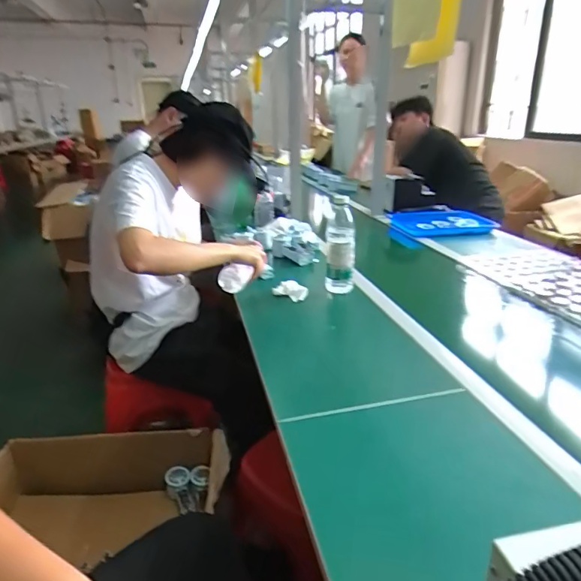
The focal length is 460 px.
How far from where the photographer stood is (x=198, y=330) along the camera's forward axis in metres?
1.254

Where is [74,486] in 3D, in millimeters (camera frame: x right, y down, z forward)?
(-547, 496, 1159)

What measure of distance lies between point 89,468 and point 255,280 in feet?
2.094

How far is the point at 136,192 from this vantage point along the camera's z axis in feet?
3.367

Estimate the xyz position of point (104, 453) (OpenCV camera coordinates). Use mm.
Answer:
(-474, 416, 1166)

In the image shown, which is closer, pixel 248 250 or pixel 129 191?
pixel 129 191

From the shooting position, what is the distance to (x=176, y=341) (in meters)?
1.225

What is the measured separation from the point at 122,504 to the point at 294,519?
1.711 ft

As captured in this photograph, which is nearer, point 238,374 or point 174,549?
point 174,549

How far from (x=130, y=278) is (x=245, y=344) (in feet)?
1.176

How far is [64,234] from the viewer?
2558 millimetres

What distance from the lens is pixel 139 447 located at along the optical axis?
1167mm

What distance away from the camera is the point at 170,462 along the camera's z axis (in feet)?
3.853

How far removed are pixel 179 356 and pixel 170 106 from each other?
4.161 ft

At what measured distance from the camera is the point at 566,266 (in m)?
1.279

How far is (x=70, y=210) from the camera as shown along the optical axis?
2.654 meters

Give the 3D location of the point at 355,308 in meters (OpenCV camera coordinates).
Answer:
(0.150, 0.042, 1.053)

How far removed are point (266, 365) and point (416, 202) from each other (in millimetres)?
1375

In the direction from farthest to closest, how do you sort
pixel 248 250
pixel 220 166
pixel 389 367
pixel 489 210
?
pixel 489 210 → pixel 220 166 → pixel 248 250 → pixel 389 367

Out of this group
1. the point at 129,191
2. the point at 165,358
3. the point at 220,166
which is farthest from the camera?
the point at 220,166

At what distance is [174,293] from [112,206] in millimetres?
356

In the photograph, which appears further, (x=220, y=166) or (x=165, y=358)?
(x=220, y=166)

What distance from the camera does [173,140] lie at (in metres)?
1.332
